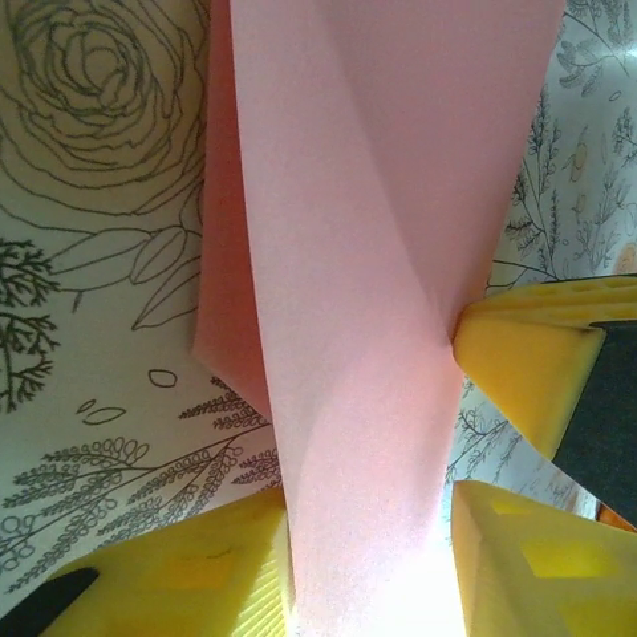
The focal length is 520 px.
end effector advance needed to reach the sheet at 377,266 (mm)	41
